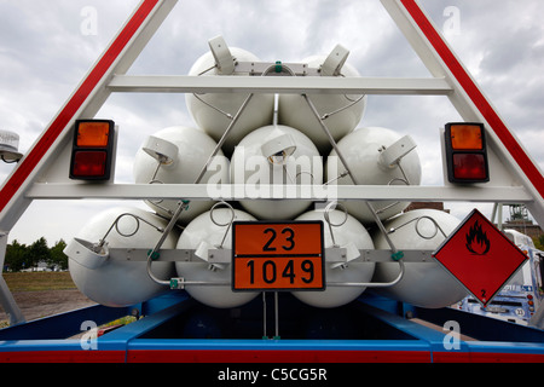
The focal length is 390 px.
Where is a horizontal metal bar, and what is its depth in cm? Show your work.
Location: (284, 194)
Endpoints: (27, 194), (531, 197)
Size in the image = sqrt((531 - 27)^2 + (197 - 194)^2) = 504 px
Actual size ≈ 213.0 cm
Distance from the camera = focal length * actual size / size in the image = 390 * 213.0 / 504 = 164.8 cm
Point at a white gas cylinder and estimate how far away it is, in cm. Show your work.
Location: (227, 102)
Endpoints: (210, 40), (237, 143)
Size in the image = sqrt((237 - 210)^2 + (143 - 40)^2) = 106 px
Actual size ≈ 65.9 cm
Distance from the camera = focal length * actual size / size in the image = 390 * 65.9 / 106 = 242.5 cm
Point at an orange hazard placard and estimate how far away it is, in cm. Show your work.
Location: (277, 255)
Endpoints: (232, 255), (323, 256)
Size in the image = sqrt((323 - 232)^2 + (256 - 255)^2) = 91 px
Actual size ≈ 38.6 cm
Distance from the camera = focal length * actual size / size in the image = 390 * 38.6 / 91 = 165.4 cm
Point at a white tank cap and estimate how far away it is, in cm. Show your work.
Location: (221, 55)
Endpoints: (214, 38), (229, 74)
Size in the image = sqrt((229 - 214)^2 + (74 - 38)^2) = 39 px
Actual size ≈ 20.3 cm
Distance from the camera = focal length * actual size / size in the image = 390 * 20.3 / 39 = 203.0 cm
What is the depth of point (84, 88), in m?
1.748
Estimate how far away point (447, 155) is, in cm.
168.0
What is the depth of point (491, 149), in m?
1.735
